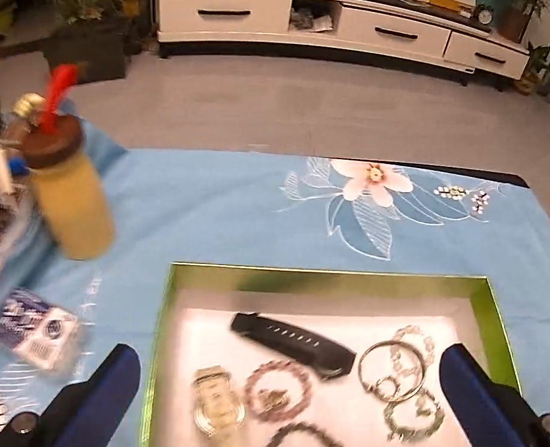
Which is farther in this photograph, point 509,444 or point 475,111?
point 475,111

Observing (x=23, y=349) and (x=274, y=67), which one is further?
(x=274, y=67)

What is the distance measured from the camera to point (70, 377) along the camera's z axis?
267mm

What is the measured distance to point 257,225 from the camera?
0.40m

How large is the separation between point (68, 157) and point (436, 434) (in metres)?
0.40

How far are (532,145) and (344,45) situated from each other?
1.12 m

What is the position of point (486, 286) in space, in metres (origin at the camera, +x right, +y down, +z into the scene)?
(0.190, 0.055, 0.288)

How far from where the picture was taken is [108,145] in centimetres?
41.0

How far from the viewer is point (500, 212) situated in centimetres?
46.5

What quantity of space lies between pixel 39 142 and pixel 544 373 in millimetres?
551

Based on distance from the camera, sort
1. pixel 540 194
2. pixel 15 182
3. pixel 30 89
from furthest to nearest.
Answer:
pixel 30 89 > pixel 540 194 > pixel 15 182

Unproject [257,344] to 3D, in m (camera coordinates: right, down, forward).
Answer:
(-0.016, 0.105, 0.308)

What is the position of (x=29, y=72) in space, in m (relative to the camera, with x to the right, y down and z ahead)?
(-1.318, -0.824, 1.524)

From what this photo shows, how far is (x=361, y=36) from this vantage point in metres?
1.60

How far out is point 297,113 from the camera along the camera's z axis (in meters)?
1.41

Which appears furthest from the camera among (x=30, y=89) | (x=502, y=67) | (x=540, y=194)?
(x=502, y=67)

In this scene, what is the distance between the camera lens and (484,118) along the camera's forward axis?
164.5 centimetres

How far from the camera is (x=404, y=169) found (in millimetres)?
490

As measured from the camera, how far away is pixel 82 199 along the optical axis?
30.7 centimetres

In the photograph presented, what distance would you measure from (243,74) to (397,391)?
5.101 ft

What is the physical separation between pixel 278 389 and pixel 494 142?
1.69 meters

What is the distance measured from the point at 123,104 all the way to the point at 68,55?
15.79 inches

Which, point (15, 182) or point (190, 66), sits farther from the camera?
point (190, 66)
